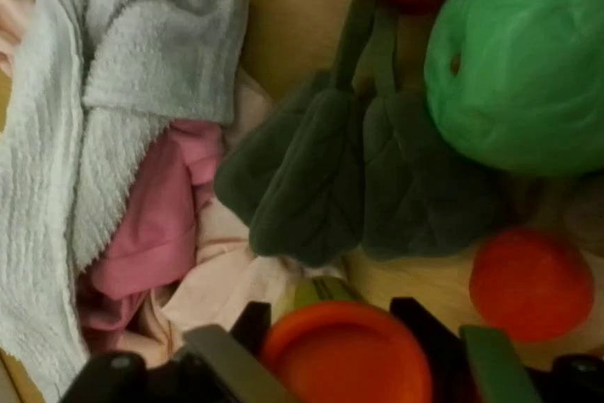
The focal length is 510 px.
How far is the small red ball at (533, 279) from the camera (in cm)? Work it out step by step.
Physical size ≈ 4.5 cm
Endpoints: (518, 342), (545, 233)
Size in pixels = sqrt((545 - 518)^2 + (342 - 233)^2) = 112 px
Depth = focal length * physical size / size in pixels = 510 * 4.5 / 112 = 20.5 cm
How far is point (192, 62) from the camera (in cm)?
23.8
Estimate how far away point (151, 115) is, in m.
0.231
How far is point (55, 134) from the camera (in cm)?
23.5
